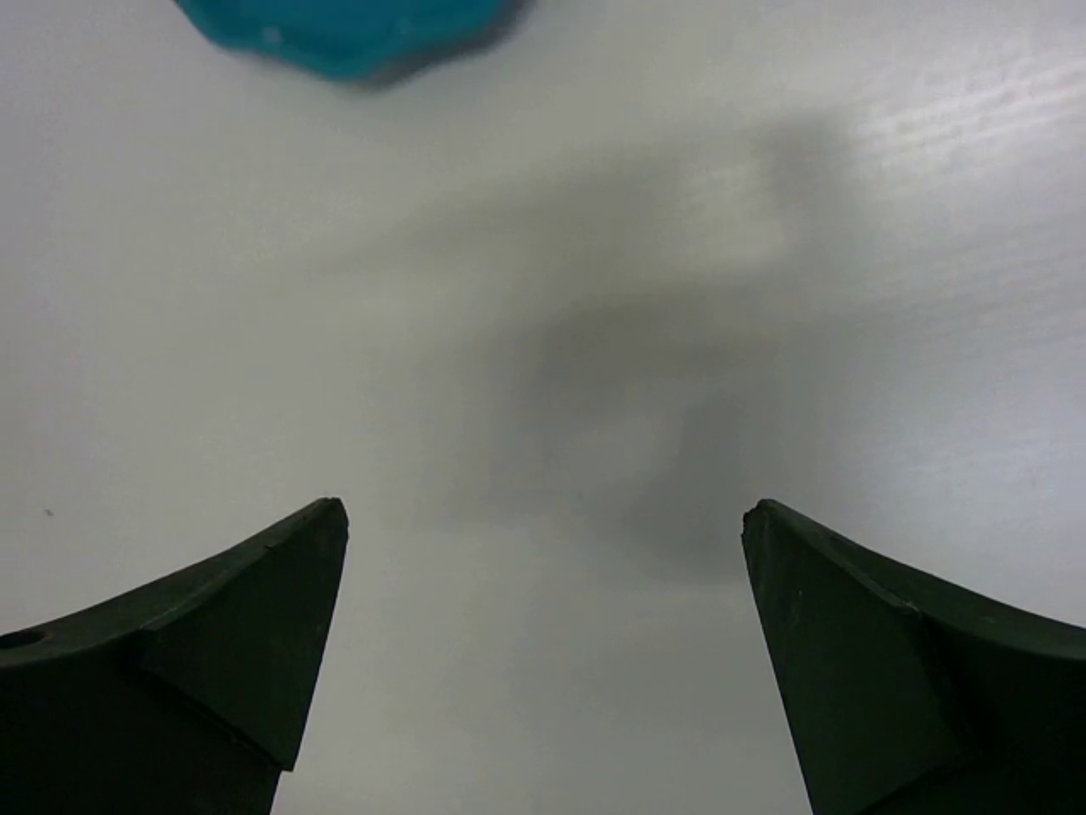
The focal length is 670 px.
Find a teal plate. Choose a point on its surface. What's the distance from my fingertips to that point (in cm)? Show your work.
Where the fingertips would meet: at (542, 513), depth ≈ 14.9 cm
Teal plate: at (348, 31), depth ≈ 21.8 cm
Forward = object depth − fingertip depth = 21.8 − 14.9 = 6.9 cm
Right of the fingertips ≈ -6.5 cm
Down from the fingertips ≈ -14.9 cm
Straight-line distance = √(forward² + right² + down²) = √(6.9² + (-6.5)² + (-14.9)²) = 17.7 cm
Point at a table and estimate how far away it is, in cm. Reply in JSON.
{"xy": [543, 306], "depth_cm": 23.7}
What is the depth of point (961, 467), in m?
0.207
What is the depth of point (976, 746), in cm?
6.9
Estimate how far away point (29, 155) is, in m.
0.294
